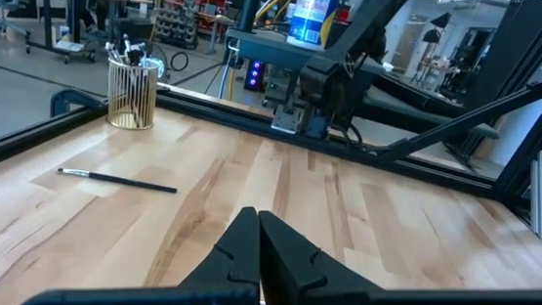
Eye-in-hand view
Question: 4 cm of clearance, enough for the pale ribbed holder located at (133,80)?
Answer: No

